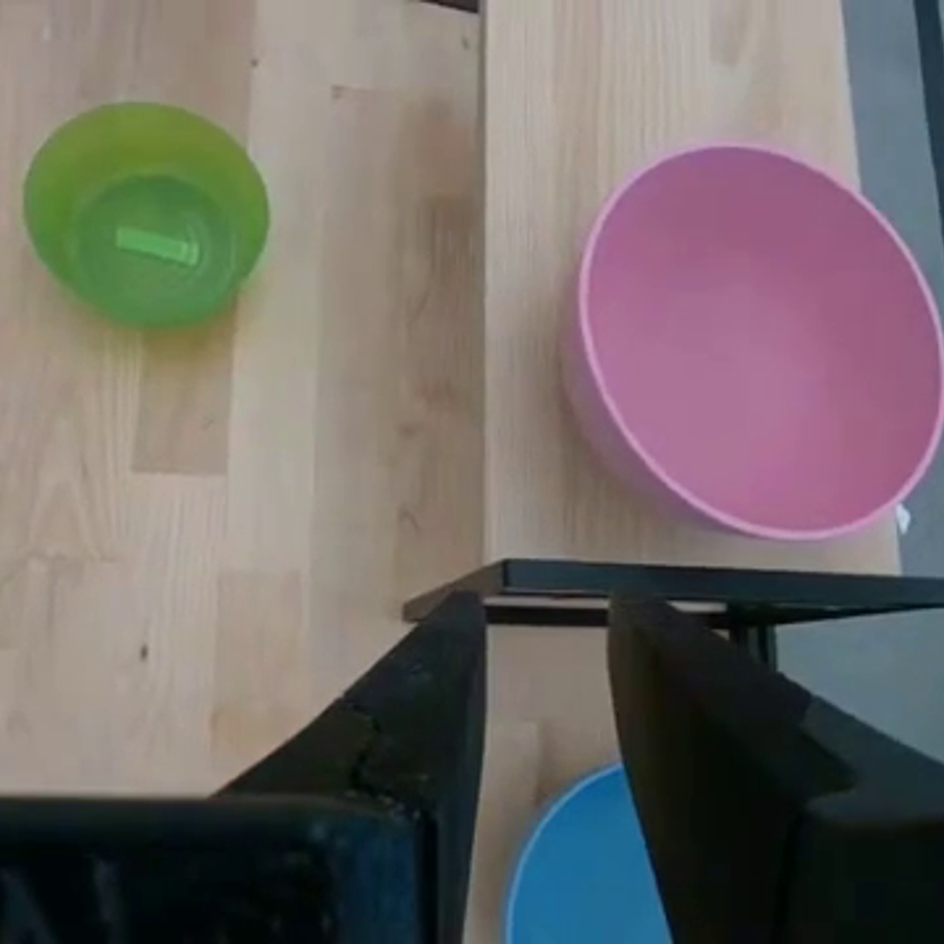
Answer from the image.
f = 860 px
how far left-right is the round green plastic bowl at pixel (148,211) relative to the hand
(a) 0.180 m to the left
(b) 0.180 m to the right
(a) 0.180 m to the left
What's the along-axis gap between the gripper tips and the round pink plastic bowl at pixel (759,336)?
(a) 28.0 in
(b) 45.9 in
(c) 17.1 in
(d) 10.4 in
(d) 10.4 in
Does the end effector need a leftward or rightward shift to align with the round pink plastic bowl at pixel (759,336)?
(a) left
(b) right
(b) right
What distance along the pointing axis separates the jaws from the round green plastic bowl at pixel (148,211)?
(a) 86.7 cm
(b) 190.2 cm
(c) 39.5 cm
(c) 39.5 cm
